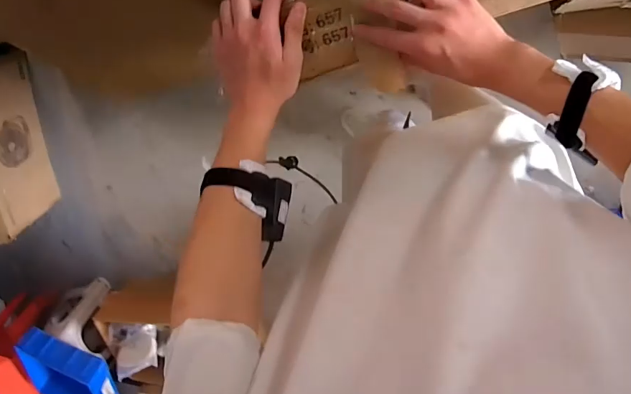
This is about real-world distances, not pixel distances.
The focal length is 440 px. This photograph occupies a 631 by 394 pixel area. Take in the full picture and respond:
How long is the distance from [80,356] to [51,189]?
2.211 ft

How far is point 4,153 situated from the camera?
4.557 ft

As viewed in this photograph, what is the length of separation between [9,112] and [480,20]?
1.712m

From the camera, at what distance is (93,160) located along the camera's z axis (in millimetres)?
1562

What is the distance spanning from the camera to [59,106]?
57.95 inches

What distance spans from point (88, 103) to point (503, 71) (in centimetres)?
153.4

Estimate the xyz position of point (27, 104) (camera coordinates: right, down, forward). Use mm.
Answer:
(-1174, -317, 1466)

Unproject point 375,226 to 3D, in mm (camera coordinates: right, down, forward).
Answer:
(53, 26, 391)

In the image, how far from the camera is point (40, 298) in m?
1.835

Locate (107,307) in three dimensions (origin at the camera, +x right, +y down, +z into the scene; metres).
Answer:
(-0.825, 0.446, 1.562)

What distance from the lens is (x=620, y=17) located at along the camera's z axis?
861 mm

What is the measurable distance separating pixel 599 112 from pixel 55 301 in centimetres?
220.1

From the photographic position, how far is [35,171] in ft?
4.970

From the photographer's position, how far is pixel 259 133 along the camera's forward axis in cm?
45.4

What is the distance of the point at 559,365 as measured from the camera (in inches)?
7.66

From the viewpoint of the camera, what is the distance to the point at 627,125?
315 millimetres
